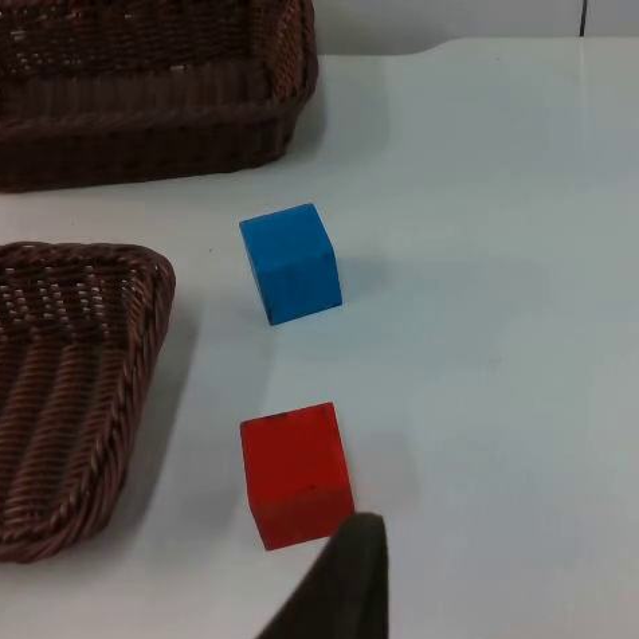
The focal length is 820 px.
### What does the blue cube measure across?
4.8 cm

